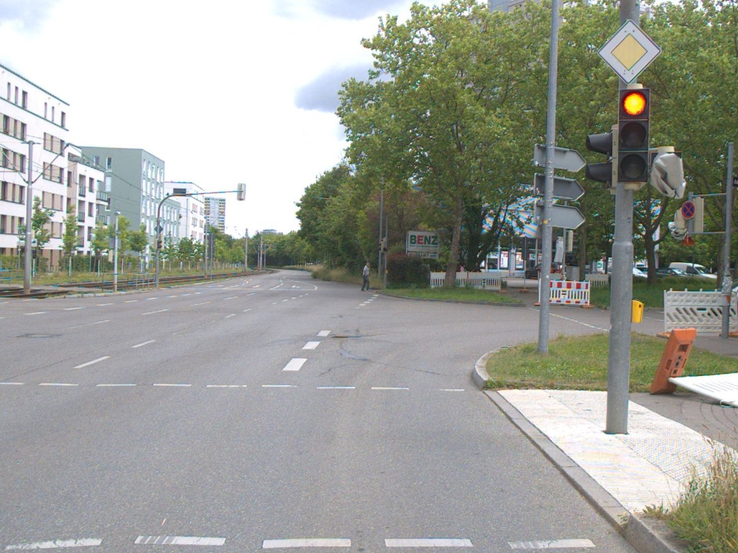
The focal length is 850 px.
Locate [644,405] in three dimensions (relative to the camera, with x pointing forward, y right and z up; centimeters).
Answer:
(960, 311, -139)

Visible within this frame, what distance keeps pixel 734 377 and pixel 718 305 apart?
404 inches

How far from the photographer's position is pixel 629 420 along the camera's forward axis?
339 inches

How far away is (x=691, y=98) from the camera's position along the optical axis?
33.5 meters

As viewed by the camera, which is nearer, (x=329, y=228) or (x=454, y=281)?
(x=454, y=281)

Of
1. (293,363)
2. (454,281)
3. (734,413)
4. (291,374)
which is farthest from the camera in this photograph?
(454,281)

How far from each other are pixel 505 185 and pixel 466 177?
2078mm

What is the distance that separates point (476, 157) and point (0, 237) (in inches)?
2005

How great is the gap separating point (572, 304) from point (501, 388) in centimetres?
2746

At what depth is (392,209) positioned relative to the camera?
57554 mm

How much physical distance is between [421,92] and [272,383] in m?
38.3

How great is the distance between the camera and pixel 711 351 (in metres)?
15.9

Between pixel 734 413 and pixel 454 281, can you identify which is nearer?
pixel 734 413

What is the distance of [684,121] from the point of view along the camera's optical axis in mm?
34062

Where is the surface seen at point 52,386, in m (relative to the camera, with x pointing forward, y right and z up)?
(10.85, -3.99, -1.31)

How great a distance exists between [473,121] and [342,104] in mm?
7727

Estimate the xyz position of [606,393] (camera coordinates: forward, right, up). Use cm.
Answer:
(1066, 297, -139)

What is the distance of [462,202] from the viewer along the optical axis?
4683 centimetres

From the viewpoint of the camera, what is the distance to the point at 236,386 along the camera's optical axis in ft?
35.9

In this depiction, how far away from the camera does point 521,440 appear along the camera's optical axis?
7.83 meters

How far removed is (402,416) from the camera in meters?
8.94

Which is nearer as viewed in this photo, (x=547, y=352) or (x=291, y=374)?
(x=291, y=374)

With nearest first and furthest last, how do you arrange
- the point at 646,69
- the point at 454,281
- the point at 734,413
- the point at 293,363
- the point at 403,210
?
the point at 646,69, the point at 734,413, the point at 293,363, the point at 454,281, the point at 403,210
